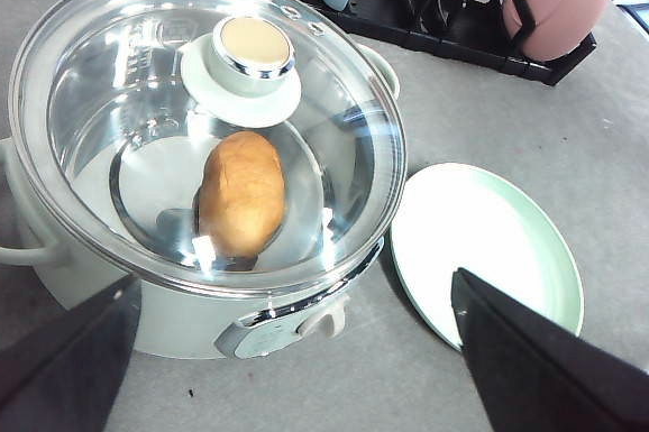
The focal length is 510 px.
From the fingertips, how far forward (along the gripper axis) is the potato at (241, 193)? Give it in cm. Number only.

19.9

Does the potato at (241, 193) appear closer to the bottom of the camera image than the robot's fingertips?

no

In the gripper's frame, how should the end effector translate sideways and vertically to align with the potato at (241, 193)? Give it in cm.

left 3.8; down 6.3

